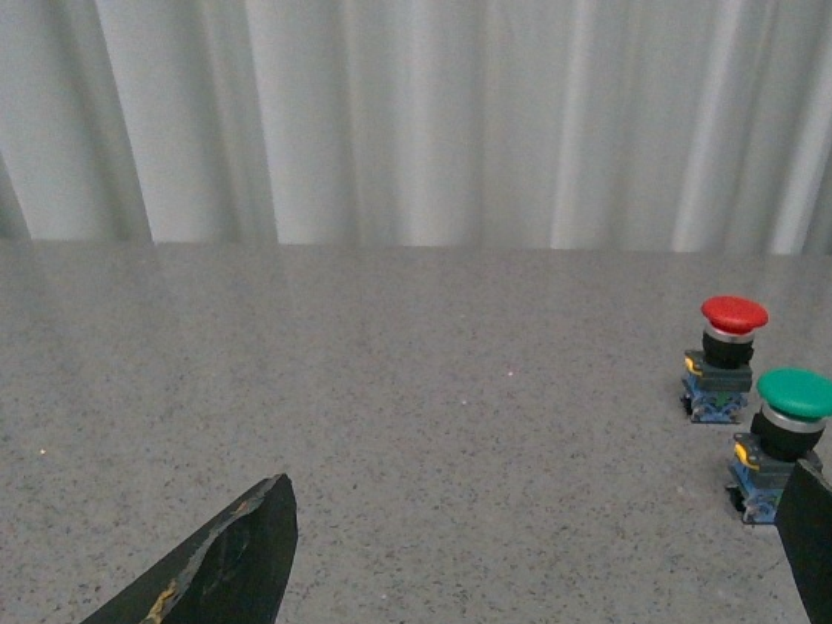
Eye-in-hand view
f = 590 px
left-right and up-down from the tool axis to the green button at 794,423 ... Right: 14.1 cm, down: 9.2 cm
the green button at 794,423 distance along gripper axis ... 14.7 cm
